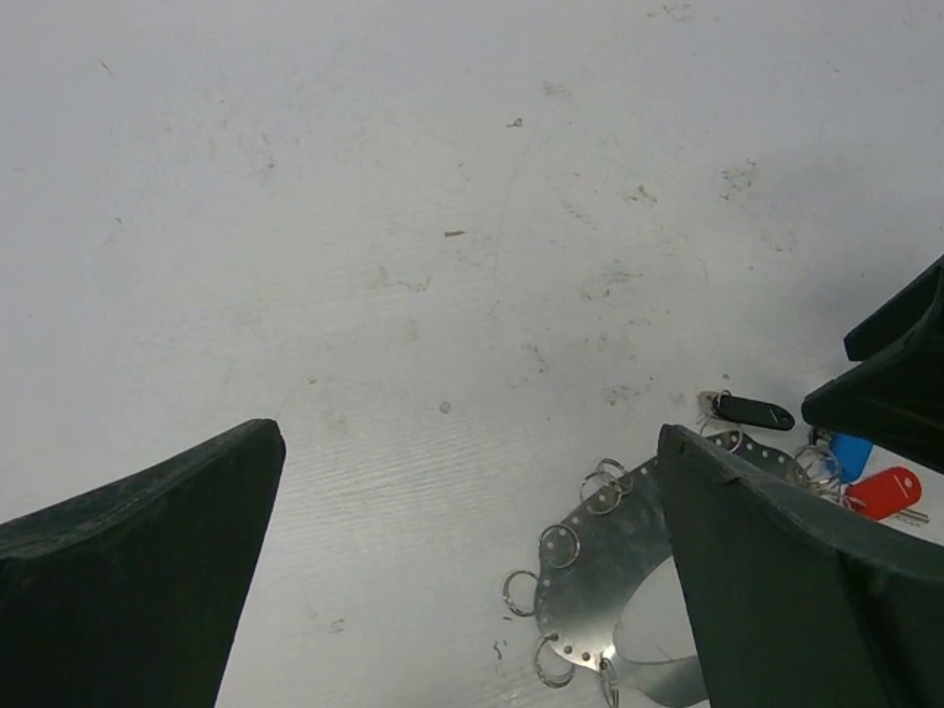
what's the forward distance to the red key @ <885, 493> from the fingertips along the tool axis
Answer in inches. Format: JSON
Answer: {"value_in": 3.5}
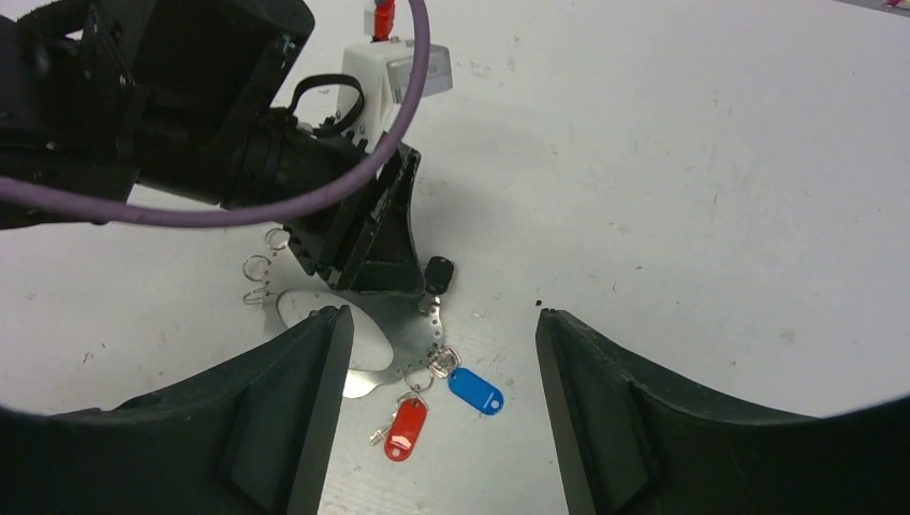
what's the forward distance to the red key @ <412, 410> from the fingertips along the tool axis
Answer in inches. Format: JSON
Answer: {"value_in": 2.5}
